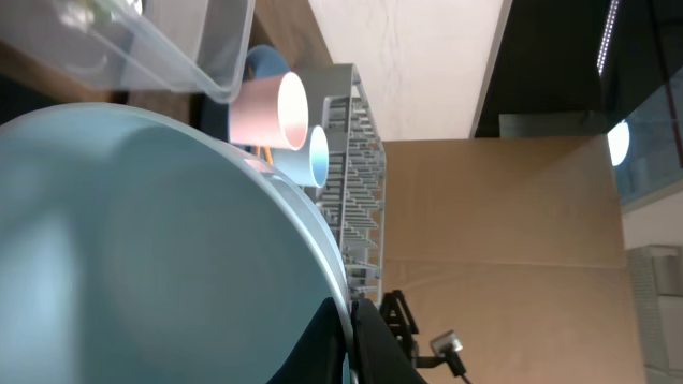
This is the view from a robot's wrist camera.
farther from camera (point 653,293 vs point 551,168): Point 653,293
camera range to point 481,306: 39.0 in
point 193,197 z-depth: 4.7 in
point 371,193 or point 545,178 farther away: Point 545,178
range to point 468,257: 40.6 in
